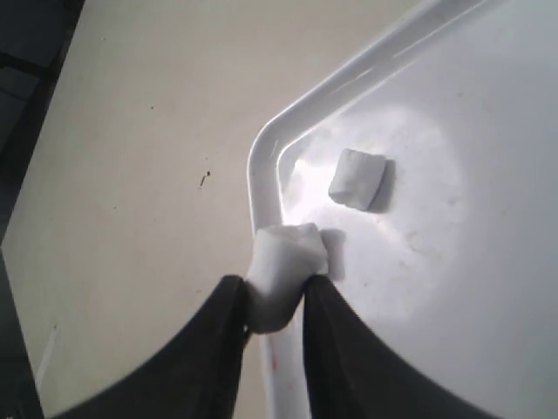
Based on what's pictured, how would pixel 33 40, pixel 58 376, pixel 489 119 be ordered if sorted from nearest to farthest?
1. pixel 489 119
2. pixel 58 376
3. pixel 33 40

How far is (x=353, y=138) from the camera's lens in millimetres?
213

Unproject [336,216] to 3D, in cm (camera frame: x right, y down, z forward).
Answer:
(2.9, 1.3, 21.1)

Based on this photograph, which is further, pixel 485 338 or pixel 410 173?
pixel 410 173

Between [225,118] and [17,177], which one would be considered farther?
[17,177]

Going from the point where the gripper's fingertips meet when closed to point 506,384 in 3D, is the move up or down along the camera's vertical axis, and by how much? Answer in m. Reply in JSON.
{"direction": "down", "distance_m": 0.031}

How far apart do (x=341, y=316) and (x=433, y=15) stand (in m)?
0.153

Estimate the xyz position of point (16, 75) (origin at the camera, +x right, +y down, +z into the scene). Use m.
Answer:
(-0.809, -0.357, 1.340)

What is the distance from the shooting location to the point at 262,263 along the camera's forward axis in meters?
0.111

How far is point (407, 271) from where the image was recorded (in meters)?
0.176

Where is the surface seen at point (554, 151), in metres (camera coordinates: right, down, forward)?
(0.094, -0.013, 0.147)

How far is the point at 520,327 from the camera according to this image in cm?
14.2

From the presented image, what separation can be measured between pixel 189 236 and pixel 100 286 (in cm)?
14.8

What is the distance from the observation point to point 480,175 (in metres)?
0.163

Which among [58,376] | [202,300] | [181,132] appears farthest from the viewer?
[58,376]

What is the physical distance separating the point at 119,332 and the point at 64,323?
0.136 metres

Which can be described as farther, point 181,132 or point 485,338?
point 181,132

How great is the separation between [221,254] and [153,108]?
0.196 metres

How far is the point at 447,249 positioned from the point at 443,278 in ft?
0.037

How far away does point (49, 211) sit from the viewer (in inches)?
22.96

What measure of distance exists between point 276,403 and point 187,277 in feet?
0.397

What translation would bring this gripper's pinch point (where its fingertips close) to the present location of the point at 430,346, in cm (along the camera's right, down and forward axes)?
(5.8, 2.7, 4.3)

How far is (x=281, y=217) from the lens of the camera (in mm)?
240

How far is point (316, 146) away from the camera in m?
0.232

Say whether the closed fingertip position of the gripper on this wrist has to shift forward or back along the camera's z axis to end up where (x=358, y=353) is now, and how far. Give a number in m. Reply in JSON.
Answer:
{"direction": "back", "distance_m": 0.041}

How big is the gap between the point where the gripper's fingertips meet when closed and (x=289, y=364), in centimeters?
10.3

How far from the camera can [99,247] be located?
0.426 meters
